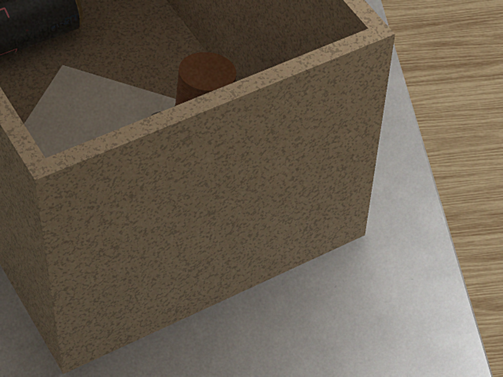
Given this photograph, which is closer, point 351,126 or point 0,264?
point 351,126

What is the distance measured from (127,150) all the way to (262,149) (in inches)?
4.43

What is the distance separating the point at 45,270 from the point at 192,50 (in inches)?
13.91

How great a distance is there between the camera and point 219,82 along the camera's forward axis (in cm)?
104.2

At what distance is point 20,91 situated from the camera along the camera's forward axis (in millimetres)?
1178

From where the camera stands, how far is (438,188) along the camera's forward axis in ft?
6.342

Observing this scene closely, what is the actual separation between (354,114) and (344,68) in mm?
53

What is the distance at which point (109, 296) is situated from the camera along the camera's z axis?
0.968m

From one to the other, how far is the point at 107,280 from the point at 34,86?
0.938 feet

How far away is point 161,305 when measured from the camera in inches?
39.83

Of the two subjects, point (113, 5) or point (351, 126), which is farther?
point (113, 5)

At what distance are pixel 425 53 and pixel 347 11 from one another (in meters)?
1.172

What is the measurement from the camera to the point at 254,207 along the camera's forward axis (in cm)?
98.5

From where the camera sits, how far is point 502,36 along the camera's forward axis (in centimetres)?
212.5

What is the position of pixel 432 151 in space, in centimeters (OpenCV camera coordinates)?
(25.6, -5.3, 197.5)

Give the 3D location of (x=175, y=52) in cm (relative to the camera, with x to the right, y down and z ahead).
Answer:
(-6.6, -11.8, 121.2)

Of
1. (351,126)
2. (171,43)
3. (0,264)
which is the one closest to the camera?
(351,126)

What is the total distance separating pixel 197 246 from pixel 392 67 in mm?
316

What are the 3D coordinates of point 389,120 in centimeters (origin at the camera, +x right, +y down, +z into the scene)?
(11.6, -5.7, 117.3)

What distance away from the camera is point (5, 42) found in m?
1.171

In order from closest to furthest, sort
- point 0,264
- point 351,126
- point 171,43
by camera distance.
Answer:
point 351,126 < point 0,264 < point 171,43

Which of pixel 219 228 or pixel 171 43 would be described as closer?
pixel 219 228

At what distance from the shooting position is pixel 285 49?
1.061 metres
